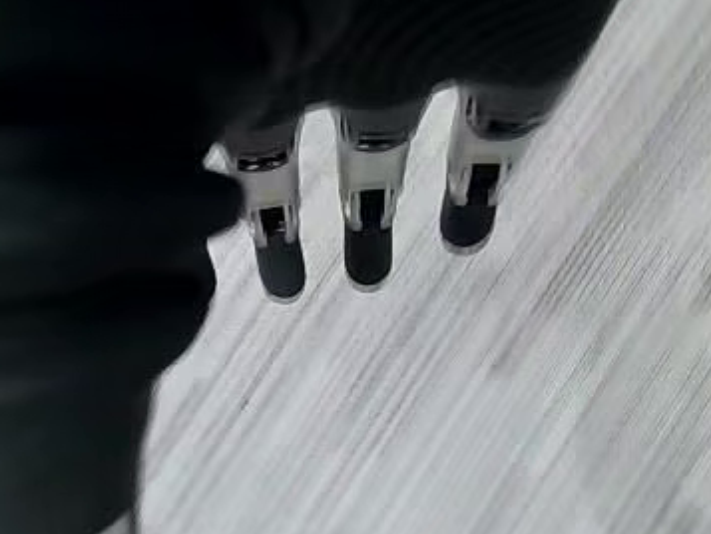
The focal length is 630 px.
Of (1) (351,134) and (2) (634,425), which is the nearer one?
(1) (351,134)

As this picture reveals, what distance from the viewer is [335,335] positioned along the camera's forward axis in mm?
691

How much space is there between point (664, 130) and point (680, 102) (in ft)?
0.11

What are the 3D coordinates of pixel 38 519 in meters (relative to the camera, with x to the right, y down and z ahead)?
(-0.033, 0.026, 0.059)

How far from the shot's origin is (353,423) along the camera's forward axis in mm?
647

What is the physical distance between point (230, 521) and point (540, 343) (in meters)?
0.37

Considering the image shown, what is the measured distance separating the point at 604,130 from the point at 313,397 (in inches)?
16.38

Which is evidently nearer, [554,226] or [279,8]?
[279,8]

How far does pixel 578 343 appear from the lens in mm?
639

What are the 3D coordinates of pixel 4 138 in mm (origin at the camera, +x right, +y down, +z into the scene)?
(-26, -9, 47)

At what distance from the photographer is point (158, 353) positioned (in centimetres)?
6.2

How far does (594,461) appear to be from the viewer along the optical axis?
0.59m

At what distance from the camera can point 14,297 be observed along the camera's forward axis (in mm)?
51

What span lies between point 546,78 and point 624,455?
0.58 m

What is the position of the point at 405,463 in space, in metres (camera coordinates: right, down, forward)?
(0.050, 0.198, 0.619)

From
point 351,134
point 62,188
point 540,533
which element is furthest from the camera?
point 540,533

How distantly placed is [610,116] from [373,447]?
430 millimetres

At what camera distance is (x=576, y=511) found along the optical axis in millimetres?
575

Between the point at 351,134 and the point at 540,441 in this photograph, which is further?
the point at 540,441

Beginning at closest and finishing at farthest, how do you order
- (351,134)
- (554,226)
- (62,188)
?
(62,188) → (351,134) → (554,226)

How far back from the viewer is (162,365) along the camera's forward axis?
64 mm

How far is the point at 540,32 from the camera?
0.254ft

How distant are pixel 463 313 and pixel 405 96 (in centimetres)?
61.0
